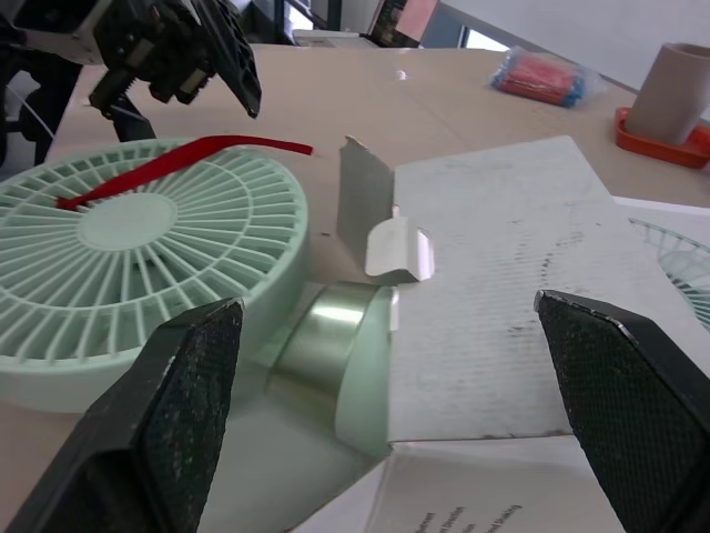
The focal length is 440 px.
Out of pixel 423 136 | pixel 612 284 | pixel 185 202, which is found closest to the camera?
pixel 612 284

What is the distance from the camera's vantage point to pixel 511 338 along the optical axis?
12.0cm

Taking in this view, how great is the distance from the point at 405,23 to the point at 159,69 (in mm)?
947

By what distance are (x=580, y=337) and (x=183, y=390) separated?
0.072m

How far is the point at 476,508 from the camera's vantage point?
0.115 m

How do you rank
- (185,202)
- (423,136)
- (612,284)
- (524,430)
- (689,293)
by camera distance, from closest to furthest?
1. (524,430)
2. (612,284)
3. (689,293)
4. (185,202)
5. (423,136)

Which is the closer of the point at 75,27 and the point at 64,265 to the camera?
the point at 64,265

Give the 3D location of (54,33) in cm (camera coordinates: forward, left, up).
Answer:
(22.4, 15.8, 12.2)

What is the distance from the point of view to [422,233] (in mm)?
166

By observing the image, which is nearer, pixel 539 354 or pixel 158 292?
pixel 539 354

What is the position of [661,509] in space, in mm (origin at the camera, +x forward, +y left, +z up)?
(61, -44, -35)

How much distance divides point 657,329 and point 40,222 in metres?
0.210

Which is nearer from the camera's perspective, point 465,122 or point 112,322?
point 112,322

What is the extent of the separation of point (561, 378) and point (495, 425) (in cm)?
2.2

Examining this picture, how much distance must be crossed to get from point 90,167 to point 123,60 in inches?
2.72

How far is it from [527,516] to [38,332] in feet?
0.499

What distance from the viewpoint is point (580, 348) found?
8.3 cm

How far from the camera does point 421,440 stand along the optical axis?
0.104 meters

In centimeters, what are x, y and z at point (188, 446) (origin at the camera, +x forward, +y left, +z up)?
(6.8, 2.7, -2.8)

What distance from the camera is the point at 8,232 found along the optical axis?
16.7 centimetres

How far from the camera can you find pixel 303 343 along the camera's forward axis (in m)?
0.161

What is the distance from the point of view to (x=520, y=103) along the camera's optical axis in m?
0.570

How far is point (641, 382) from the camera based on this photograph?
66 mm
